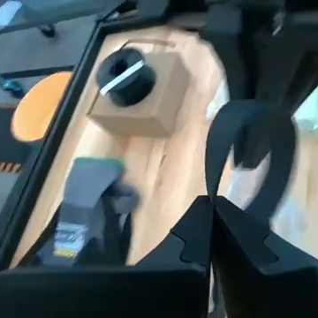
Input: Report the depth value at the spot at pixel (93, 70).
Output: About 51.9 cm.
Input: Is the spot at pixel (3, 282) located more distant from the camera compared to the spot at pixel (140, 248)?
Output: No.
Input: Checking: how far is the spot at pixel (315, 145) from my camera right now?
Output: About 29.3 cm.
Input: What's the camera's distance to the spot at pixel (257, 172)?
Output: About 30.8 cm.
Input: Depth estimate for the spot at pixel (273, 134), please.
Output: About 15.1 cm.
